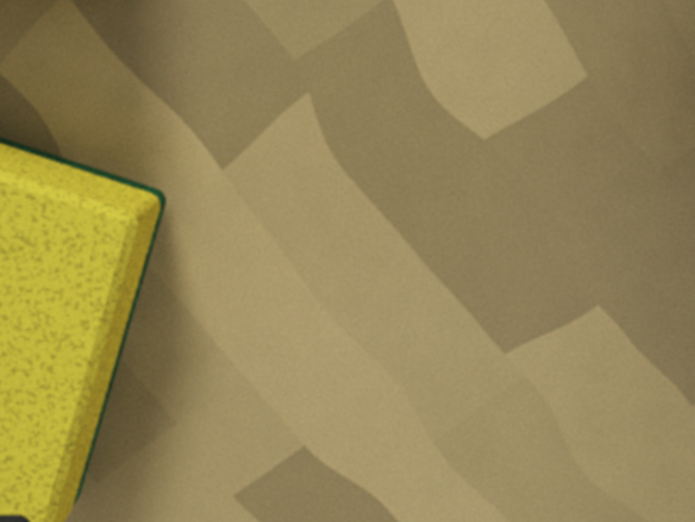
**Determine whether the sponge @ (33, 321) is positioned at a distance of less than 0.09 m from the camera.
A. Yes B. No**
B

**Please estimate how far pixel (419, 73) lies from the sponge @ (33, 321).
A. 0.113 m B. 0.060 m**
A

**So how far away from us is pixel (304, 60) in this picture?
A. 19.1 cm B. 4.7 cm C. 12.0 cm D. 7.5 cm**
A

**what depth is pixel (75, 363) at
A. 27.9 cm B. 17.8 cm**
B

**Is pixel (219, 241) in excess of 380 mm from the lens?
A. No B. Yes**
A

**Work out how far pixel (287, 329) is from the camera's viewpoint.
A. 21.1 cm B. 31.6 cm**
A

